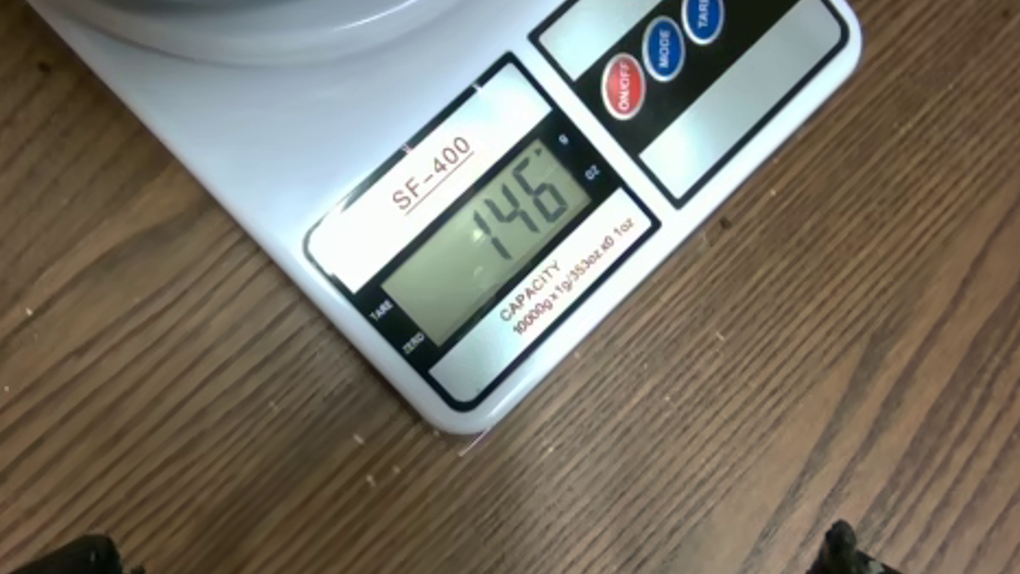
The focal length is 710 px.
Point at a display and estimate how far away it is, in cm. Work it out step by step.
Pixel: (525, 206)
Edge pixels: (409, 315), (564, 167)
Size in the image = sqrt((564 - 409)^2 + (315 - 167)^2) = 214 px
Real size: about 5.1 cm
Depth = focal length * real size / size in the image = 710 * 5.1 / 214 = 16.9 cm
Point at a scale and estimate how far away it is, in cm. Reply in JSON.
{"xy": [470, 127], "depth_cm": 16.6}
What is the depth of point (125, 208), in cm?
17.8
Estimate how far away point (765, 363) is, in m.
0.19
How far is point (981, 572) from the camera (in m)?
0.19
